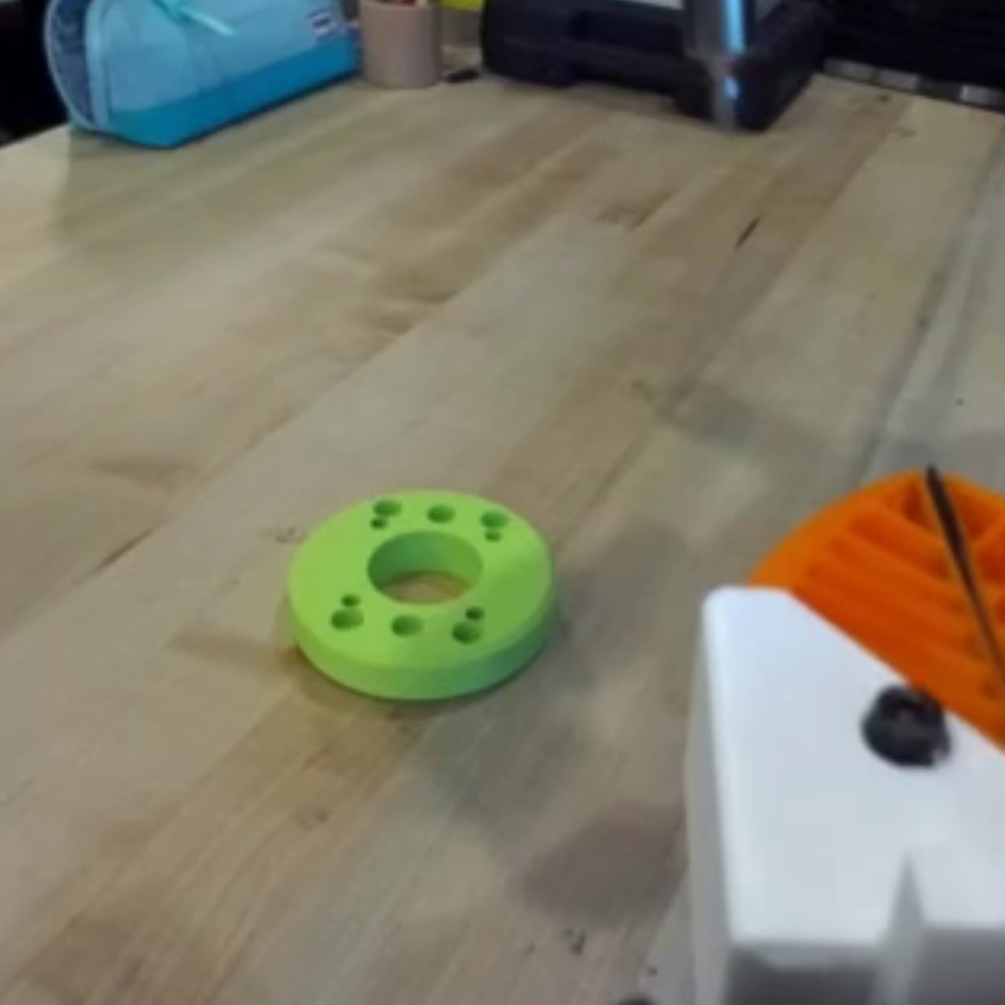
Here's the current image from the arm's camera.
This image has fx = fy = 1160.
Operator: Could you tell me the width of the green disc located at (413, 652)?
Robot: The green disc located at (413, 652) has a width of 8 centimetres.
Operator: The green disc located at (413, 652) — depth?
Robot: The green disc located at (413, 652) appears at a camera distance of 36 centimetres.
